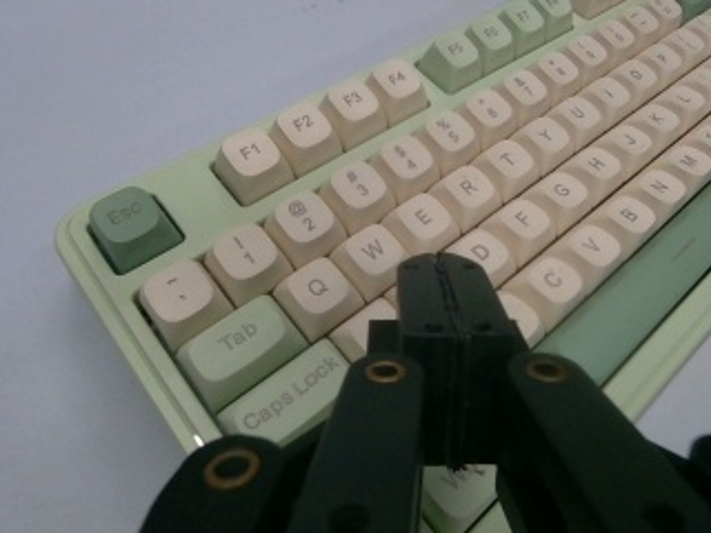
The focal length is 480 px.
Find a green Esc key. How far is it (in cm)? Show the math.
Pixel: (134, 227)
Endpoints: (113, 195), (150, 258)
Apparent size = sqrt((150 - 113)^2 + (258 - 195)^2) = 73 px
Real size: about 1.9 cm
Distance from the camera = focal length * real size / apparent size = 480 * 1.9 / 73 = 12.5 cm
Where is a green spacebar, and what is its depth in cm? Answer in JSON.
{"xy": [627, 305], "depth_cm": 13.4}
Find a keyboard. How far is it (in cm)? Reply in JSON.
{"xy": [601, 145], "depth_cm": 16.7}
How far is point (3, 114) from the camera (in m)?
0.196
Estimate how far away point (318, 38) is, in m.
0.236
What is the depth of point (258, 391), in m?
0.112
